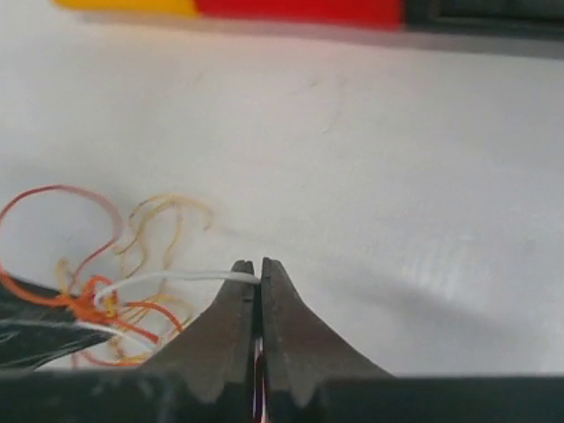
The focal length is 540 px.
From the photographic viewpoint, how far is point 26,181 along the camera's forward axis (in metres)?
0.381

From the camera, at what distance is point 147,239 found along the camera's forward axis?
1.099 feet

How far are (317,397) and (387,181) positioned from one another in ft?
0.851

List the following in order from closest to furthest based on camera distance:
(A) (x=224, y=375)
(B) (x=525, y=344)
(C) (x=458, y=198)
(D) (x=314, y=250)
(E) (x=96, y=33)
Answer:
(A) (x=224, y=375), (B) (x=525, y=344), (C) (x=458, y=198), (D) (x=314, y=250), (E) (x=96, y=33)

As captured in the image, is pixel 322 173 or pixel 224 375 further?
pixel 322 173

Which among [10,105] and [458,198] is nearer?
[458,198]

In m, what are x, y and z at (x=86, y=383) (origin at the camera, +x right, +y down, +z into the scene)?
(-0.012, 0.011, 0.033)

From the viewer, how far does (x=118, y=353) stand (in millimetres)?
324

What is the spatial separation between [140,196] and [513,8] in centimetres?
23.3

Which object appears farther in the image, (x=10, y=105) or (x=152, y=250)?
(x=10, y=105)

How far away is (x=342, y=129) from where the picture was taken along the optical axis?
0.992 feet

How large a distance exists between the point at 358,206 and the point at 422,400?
0.854 feet

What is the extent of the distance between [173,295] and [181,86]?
133 millimetres

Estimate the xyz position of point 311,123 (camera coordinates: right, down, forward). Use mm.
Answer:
(17, -50, 309)

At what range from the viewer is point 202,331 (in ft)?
0.310

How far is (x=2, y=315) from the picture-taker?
0.668 ft

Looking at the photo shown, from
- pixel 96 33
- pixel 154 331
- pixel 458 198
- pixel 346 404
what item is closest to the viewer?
pixel 346 404

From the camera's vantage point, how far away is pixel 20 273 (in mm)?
369

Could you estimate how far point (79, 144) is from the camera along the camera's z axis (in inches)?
14.53

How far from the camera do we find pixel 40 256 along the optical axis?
365 millimetres

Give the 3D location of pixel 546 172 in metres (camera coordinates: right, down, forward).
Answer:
(0.127, -0.019, 0.262)

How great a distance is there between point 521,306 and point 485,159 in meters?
0.073

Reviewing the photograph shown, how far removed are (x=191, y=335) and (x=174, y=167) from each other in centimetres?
25.5
